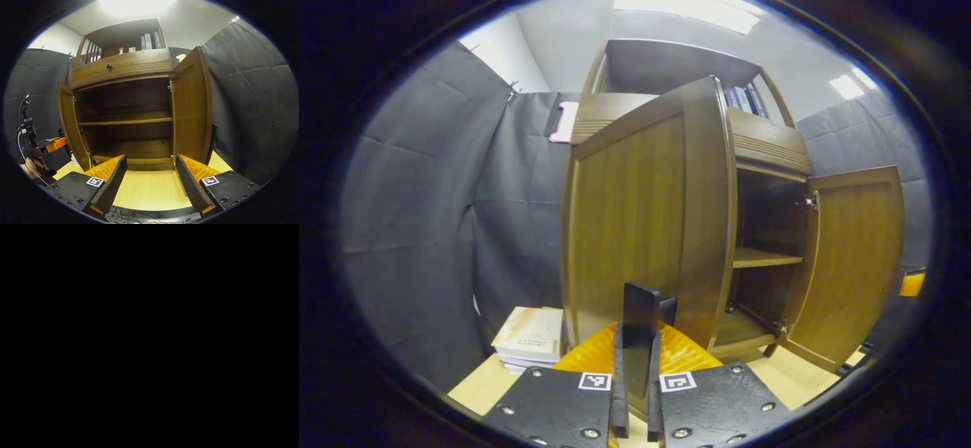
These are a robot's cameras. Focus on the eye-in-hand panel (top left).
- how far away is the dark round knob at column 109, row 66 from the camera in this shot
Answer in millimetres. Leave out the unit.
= 380
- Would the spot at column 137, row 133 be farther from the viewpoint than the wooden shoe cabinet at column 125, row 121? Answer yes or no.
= Yes
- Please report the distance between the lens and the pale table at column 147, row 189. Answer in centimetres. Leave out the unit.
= 34.5
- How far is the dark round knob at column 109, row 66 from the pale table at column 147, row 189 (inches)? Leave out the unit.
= 27.1
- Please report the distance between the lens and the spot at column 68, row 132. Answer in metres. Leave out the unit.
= 0.343
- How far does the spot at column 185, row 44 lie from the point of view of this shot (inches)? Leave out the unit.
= 41.1
